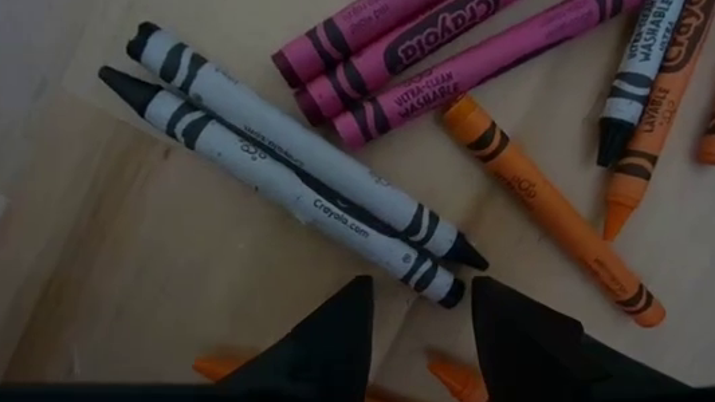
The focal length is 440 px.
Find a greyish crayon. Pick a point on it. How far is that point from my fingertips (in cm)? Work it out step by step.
Where the fingertips would meet: pixel (431, 300), depth ≈ 11.0 cm
Greyish crayon: pixel (168, 113), depth ≈ 8.8 cm
Ahead = object depth - fingertip depth = 8.8 - 11.0 = -2.2 cm
Right of the fingertips ≈ -5.6 cm
Down from the fingertips ≈ -4.2 cm
Straight-line distance = √(ahead² + right² + down²) = √((-2.2)² + (-5.6)² + (-4.2)²) = 7.3 cm
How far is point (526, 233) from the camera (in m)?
0.112
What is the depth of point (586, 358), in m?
0.065
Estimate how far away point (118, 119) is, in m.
0.090
